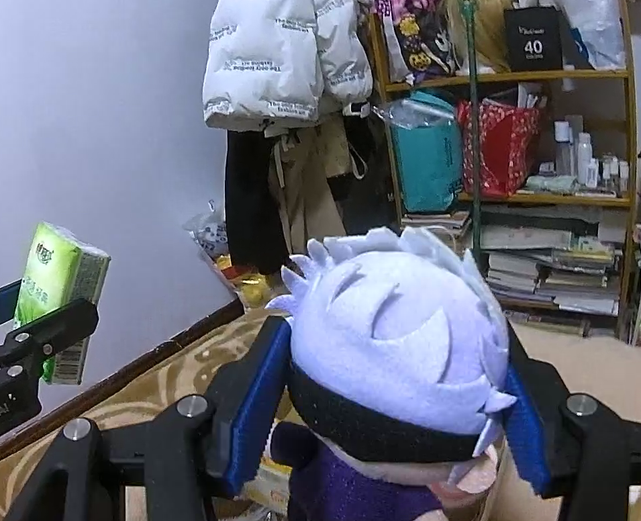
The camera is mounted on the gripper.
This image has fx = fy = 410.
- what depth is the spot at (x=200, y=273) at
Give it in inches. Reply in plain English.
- The distance between the lens and the spot at (x=200, y=273) is 56.3 inches.
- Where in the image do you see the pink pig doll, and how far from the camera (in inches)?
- I can't find the pink pig doll in this picture.
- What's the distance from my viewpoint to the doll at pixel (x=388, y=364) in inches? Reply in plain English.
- Seen from the camera, the doll at pixel (x=388, y=364) lies at a depth of 3.5 inches.
